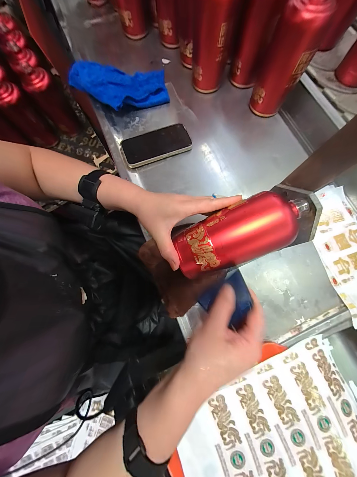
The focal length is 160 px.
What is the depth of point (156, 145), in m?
0.370
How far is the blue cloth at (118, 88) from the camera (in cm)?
39.8
